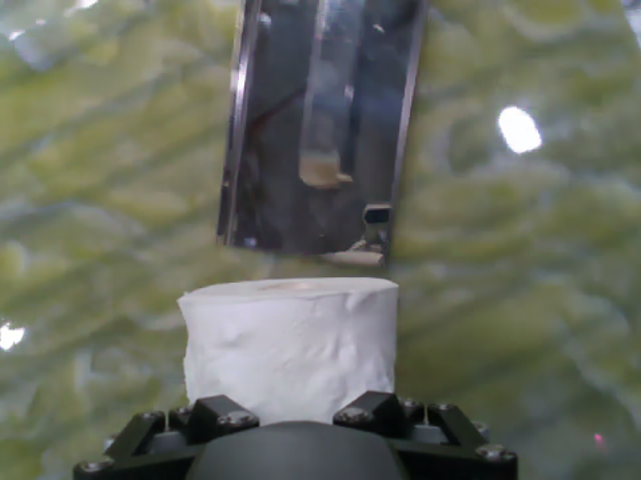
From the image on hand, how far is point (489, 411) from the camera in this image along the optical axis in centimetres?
35.3

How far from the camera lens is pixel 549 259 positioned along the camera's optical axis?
0.350m

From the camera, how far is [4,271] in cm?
35.0

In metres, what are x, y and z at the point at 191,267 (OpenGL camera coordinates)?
(-0.075, -0.016, -0.350)

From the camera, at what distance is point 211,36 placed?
34.6cm

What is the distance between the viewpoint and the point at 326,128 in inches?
13.45

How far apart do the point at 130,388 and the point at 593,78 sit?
0.321 metres

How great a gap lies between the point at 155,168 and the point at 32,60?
9.4cm

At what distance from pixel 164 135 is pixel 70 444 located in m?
0.190

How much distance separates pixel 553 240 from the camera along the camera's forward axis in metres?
0.350

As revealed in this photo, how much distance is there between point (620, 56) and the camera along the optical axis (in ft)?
1.137

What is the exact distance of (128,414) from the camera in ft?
1.156

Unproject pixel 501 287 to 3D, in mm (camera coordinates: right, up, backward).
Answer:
(104, -27, -351)

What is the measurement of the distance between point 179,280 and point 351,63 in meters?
0.159

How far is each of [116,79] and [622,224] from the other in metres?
0.302

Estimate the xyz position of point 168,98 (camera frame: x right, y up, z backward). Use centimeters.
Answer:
(-8.8, 8.2, -34.7)

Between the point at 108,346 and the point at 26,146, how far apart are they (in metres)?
0.126

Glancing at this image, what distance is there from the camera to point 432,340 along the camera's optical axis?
35.2 cm
